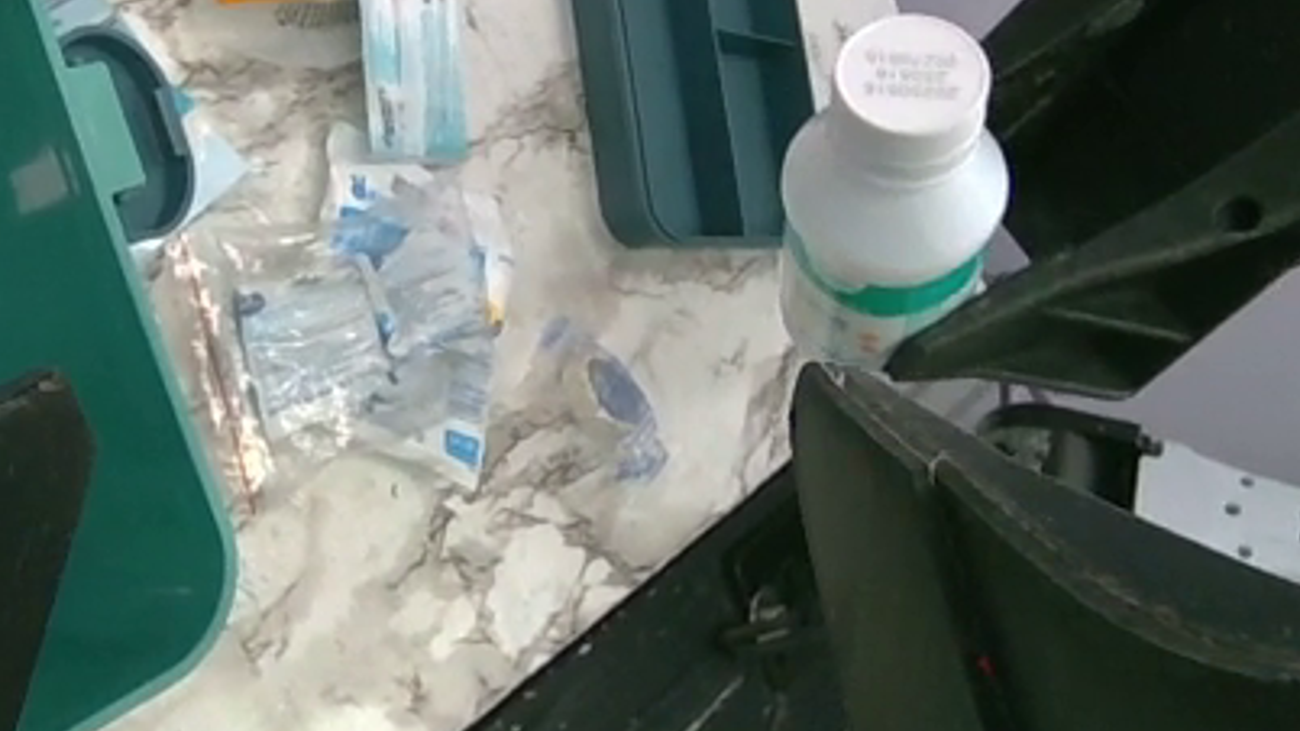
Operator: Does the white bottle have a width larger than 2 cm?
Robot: yes
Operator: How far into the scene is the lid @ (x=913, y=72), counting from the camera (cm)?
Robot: 23.8 cm
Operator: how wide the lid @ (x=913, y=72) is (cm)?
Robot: 2.8 cm
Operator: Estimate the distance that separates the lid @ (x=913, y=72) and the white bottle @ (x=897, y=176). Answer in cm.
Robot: 2.1 cm
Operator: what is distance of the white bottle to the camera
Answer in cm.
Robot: 24.6 cm
